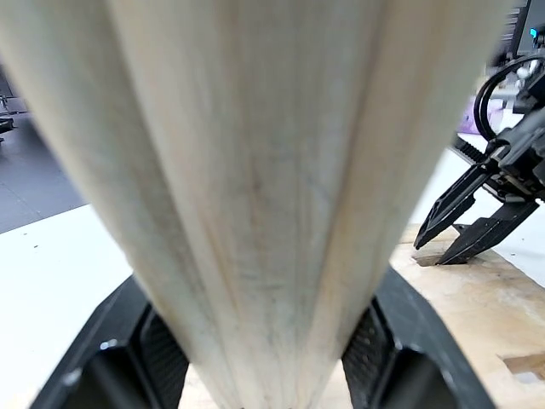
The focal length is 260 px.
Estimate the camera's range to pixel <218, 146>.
about 3.9cm

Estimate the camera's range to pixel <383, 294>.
about 6.1cm

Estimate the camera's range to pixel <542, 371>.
about 13.5cm

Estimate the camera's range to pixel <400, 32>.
about 3.4cm

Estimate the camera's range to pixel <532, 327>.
about 15.6cm

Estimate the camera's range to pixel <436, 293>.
about 18.3cm

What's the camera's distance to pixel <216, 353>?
about 6.5cm

